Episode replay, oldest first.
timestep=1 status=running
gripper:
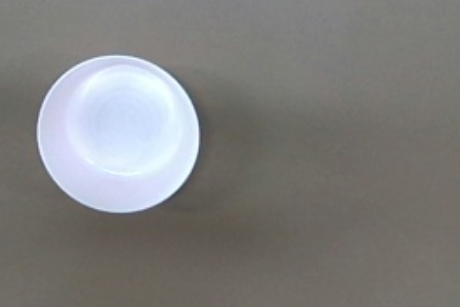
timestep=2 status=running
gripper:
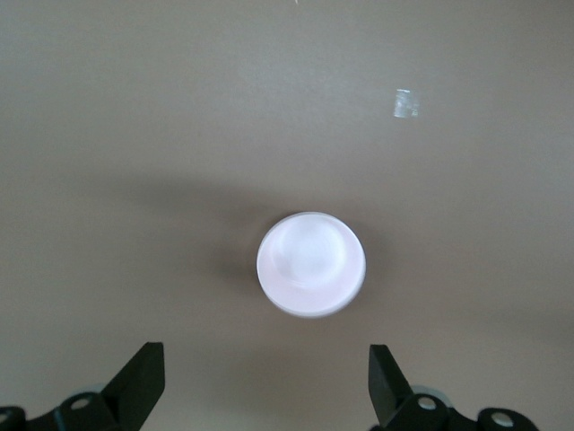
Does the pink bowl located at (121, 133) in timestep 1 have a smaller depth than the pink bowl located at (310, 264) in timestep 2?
no
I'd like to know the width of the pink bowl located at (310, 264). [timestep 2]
129 millimetres
